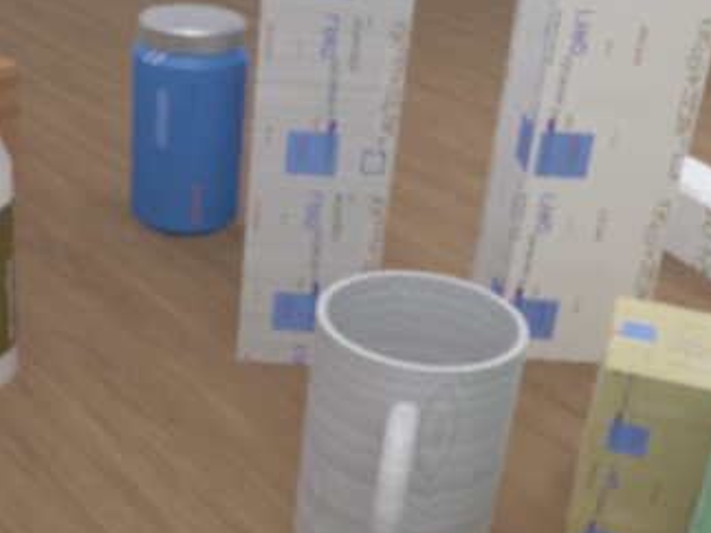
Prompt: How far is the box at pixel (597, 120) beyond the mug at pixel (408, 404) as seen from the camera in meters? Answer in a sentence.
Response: The box at pixel (597, 120) is farther by 0.157 m.

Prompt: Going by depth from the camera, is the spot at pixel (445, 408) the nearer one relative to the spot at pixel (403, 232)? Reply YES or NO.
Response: YES

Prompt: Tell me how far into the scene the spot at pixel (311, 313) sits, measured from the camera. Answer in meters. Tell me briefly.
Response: 0.566 m, roughly.

